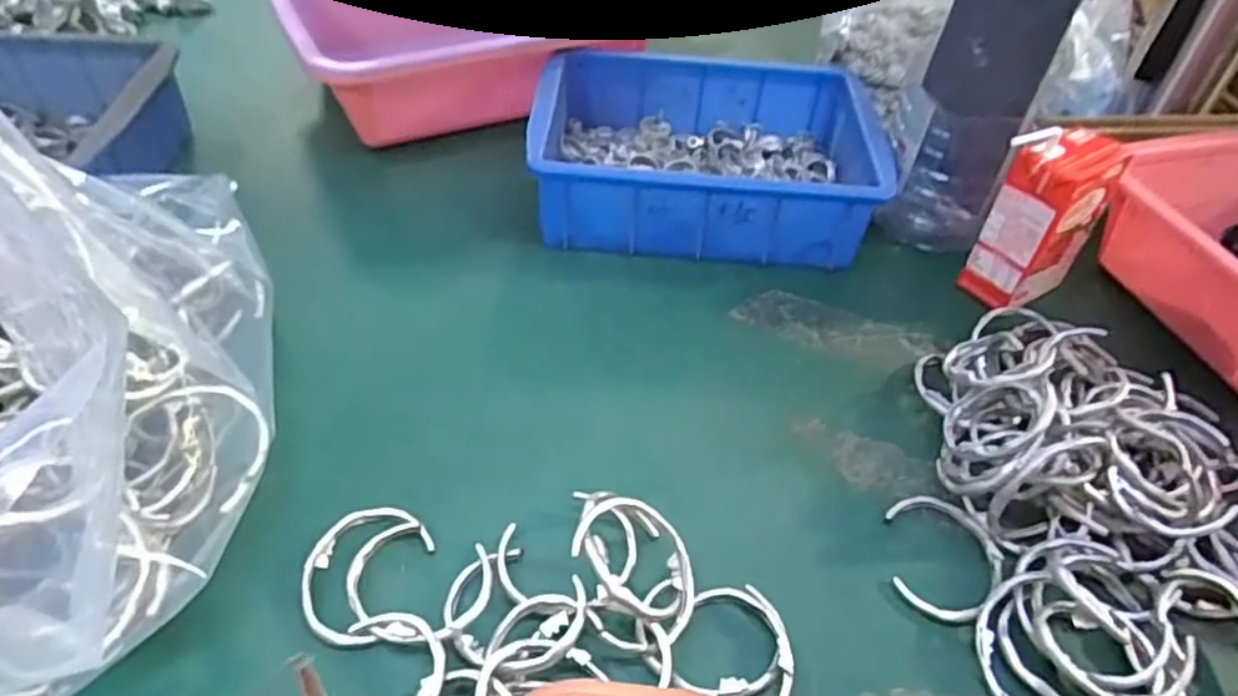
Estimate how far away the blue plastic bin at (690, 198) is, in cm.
57.1
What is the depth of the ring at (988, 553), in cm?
38.1
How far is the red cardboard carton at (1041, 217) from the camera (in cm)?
49.8
